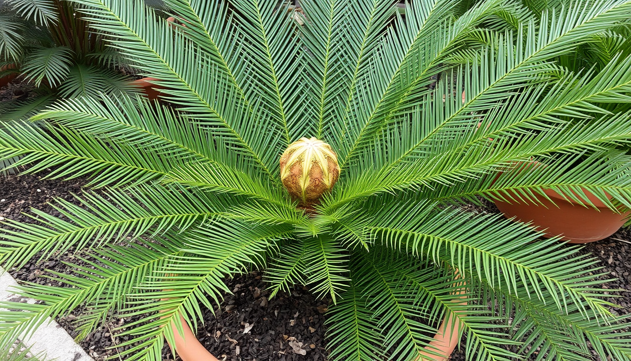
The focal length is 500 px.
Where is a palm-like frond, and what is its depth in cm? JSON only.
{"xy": [489, 251], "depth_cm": 115.3}
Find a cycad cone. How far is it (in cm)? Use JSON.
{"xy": [308, 169], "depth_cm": 137.1}
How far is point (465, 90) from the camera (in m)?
1.495
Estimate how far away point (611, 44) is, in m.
1.754
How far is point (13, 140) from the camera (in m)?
1.221
